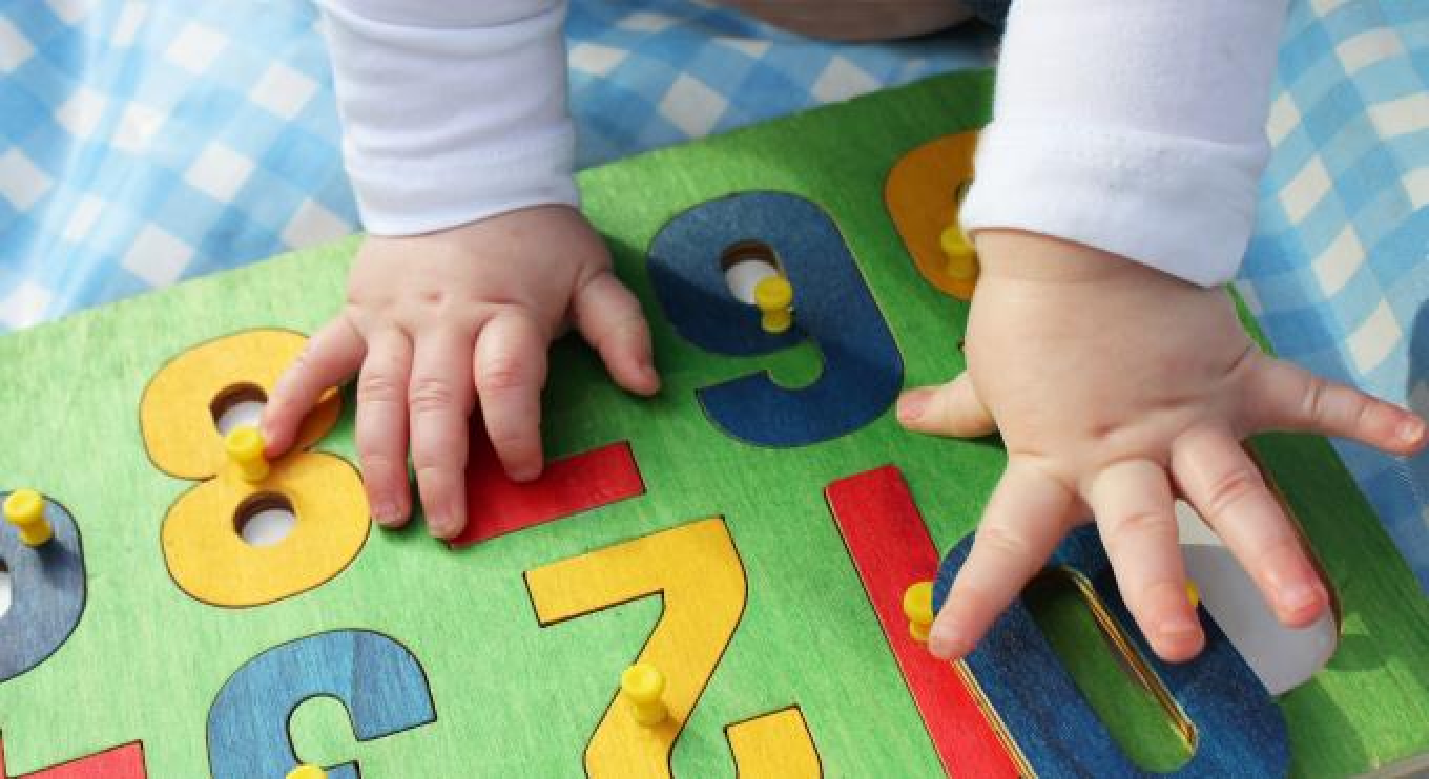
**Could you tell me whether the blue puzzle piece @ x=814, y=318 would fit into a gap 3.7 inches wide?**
yes

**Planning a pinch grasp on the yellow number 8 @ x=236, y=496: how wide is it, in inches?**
1.5

